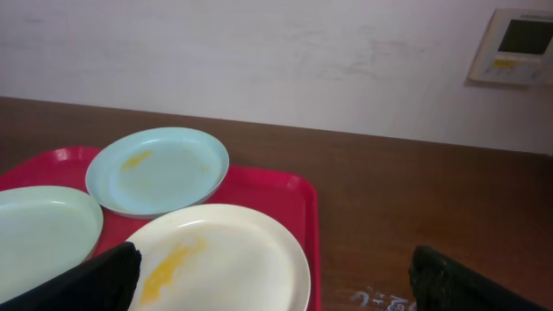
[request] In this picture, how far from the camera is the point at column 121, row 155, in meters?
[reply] 0.421 m
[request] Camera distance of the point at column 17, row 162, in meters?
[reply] 0.427 m
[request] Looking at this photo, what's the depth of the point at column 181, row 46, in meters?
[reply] 0.567 m
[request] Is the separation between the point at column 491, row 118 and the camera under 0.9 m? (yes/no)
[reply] Yes
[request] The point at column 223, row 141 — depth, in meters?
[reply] 0.541 m
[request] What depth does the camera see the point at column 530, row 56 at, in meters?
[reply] 0.533 m
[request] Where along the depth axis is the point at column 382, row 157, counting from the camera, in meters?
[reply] 0.538 m
